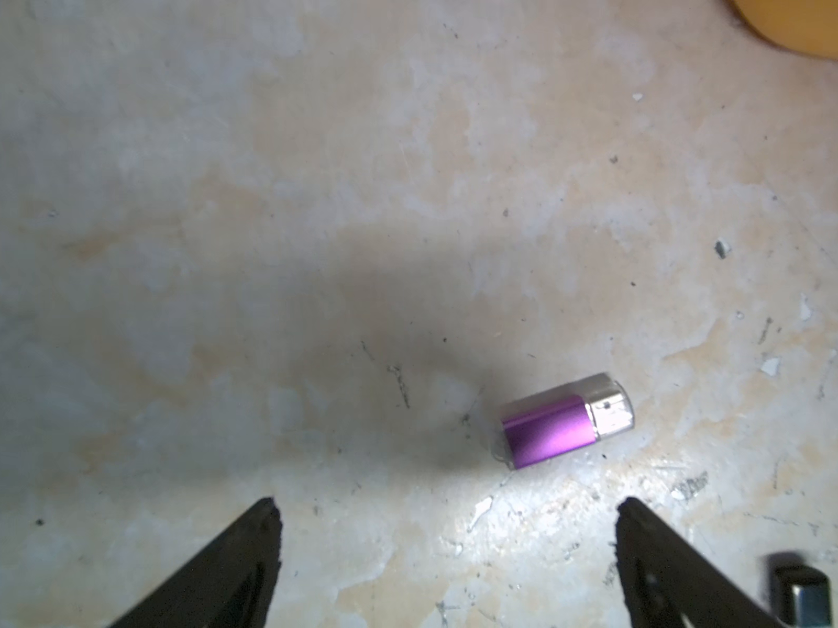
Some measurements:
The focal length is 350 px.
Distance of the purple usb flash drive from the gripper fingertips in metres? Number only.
0.058
